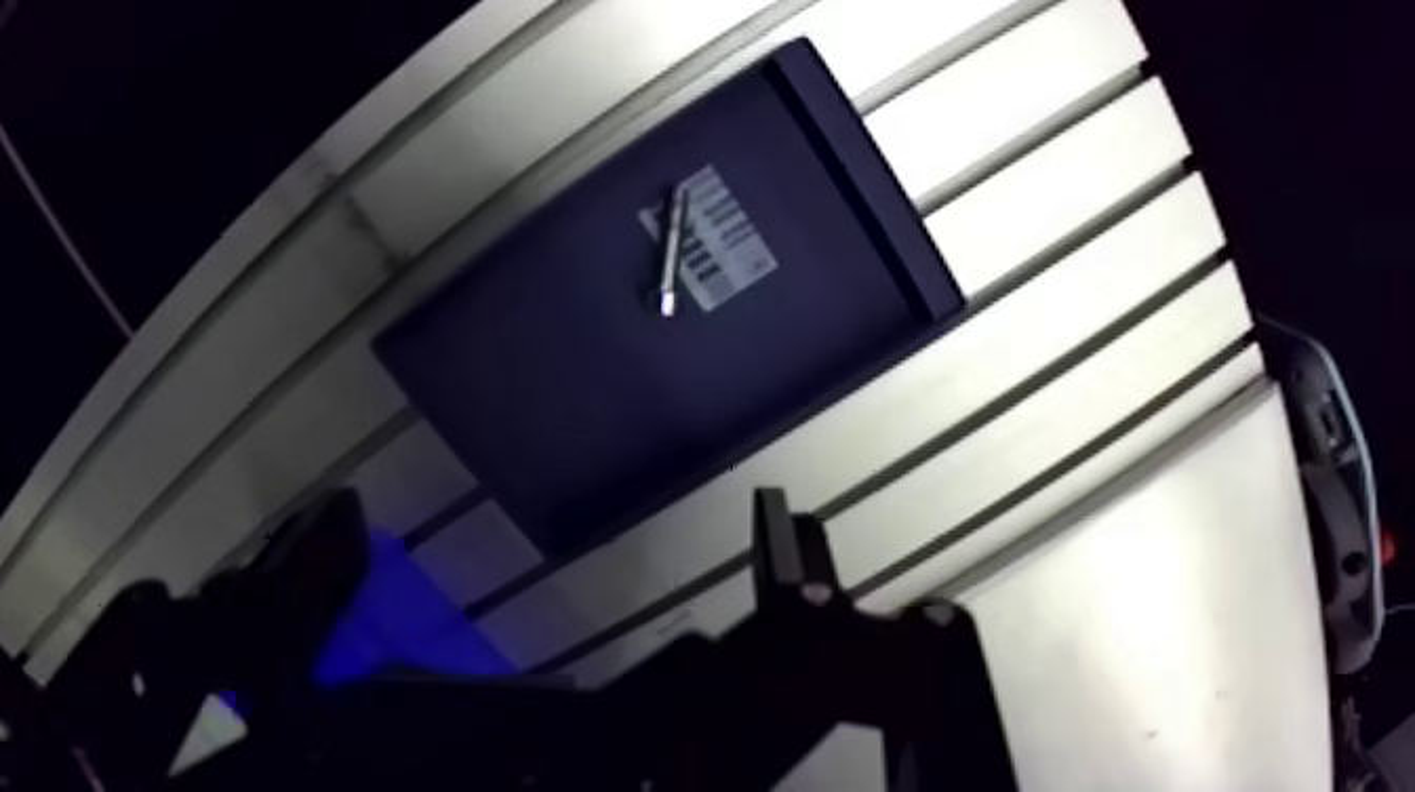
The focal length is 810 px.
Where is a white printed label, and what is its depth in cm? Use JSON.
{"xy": [725, 260], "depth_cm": 32.2}
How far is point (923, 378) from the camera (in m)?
0.351
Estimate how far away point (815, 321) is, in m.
0.332
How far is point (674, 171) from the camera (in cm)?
30.8
